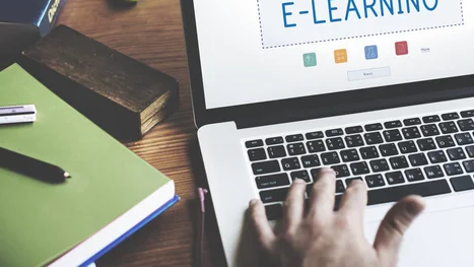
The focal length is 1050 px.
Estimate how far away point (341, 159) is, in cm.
104.6
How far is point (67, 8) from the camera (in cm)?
126.2
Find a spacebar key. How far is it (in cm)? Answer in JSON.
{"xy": [408, 191], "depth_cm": 102.0}
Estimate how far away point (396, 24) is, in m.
1.12
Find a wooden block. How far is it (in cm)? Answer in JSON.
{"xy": [103, 82], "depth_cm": 109.6}
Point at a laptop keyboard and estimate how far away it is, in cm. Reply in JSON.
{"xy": [396, 155], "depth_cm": 105.1}
